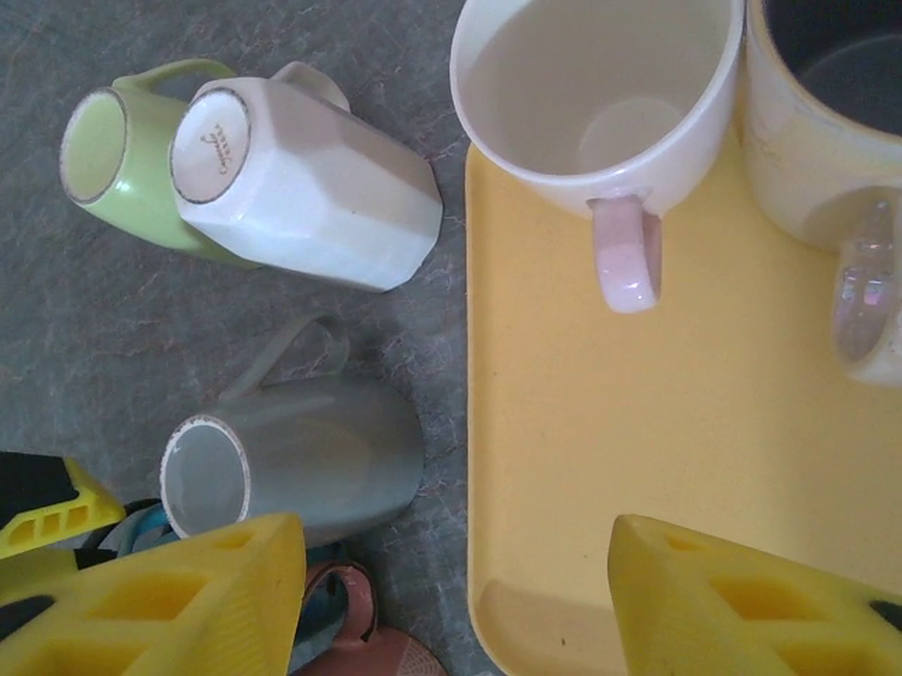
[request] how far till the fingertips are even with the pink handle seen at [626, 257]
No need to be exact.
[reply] It's 0.08m.
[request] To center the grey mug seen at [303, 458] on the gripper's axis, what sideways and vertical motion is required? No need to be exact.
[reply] To center the grey mug seen at [303, 458] on the tool axis, the gripper moves 0.06m to the left and 0.07m down.
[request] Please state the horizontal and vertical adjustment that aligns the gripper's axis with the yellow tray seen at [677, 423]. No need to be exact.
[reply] The gripper should go 0.09m to the right and 0.06m down.
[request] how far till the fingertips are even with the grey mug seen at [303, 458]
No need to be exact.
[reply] It's 0.11m.
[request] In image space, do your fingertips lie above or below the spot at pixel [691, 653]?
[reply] In the picture, the fingertips are above the spot at pixel [691, 653].
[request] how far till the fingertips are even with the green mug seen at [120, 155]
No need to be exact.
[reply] It's 0.19m.
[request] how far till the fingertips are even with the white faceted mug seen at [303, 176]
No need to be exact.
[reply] It's 0.15m.
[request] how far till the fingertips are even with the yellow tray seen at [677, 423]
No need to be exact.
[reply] It's 0.12m.
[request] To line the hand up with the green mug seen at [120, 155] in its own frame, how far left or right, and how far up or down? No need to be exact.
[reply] In the gripper's own frame, pointing the fingers straight at the green mug seen at [120, 155] calls for a shift of 0.16m to the left and 0.04m up.
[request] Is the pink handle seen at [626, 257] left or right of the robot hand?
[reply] I'm going with right.
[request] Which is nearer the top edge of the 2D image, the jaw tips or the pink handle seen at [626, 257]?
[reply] The pink handle seen at [626, 257] is closer to the top edge than the jaw tips.
